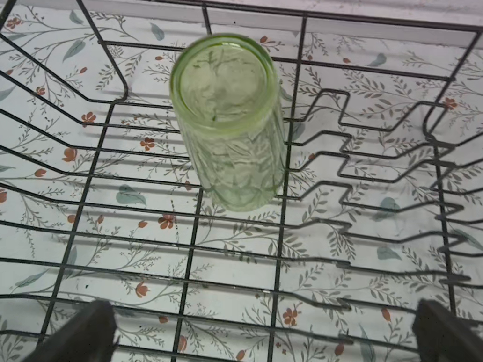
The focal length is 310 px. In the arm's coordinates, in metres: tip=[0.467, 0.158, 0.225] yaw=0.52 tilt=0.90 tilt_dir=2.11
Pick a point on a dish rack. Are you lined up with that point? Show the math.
Dish rack: at (265, 304)
Spot straight below the gripper: (268, 304)
Error right in the picture ~ -0.003 m
Error up in the picture ~ 0.001 m
Picture right, in the arm's axes = (cos(yaw), sin(yaw)) = (cos(0.52), sin(0.52)) = (0.868, 0.497)
Picture up, in the arm's axes = (-sin(yaw), cos(yaw)) = (-0.497, 0.868)
Move = error right * picture right + error up * picture up = -0.003 * (0.868, 0.497) + 0.001 * (-0.497, 0.868) = (-0.003, -0.001) m
Target = tip + move = (0.467, 0.158) + (-0.003, -0.001) = (0.464, 0.157) m
Length of the move = sqrt((-0.003)**2 + (-0.001)**2) = 0.003 m
Lined up (within 0.02 m)? 0.003 < 0.02, so yes
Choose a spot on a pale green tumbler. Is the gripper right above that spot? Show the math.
Pale green tumbler: at (224, 78)
Spot straight below the gripper: (268, 304)
Error right in the picture ~ -0.021 m
Error up in the picture ~ 0.108 m
Picture right, in the arm's axes = (cos(yaw), sin(yaw)) = (cos(0.52), sin(0.52)) = (0.868, 0.497)
Picture up, in the arm's axes = (-sin(yaw), cos(yaw)) = (-0.497, 0.868)
Move = error right * picture right + error up * picture up = -0.021 * (0.868, 0.497) + 0.108 * (-0.497, 0.868) = (-0.072, 0.083) m
Target = tip + move = (0.467, 0.158) + (-0.072, 0.083) = (0.395, 0.241) m
Length of the move = sqrt((-0.072)**2 + 0.083**2) = 0.110 m
Lined up (within 0.02 m)? 0.110 >= 0.02, so no
